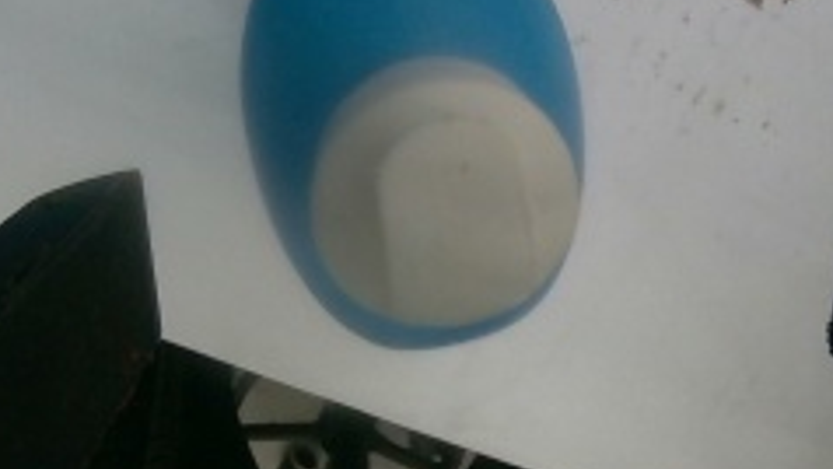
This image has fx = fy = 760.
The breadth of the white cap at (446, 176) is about 0.031 m.
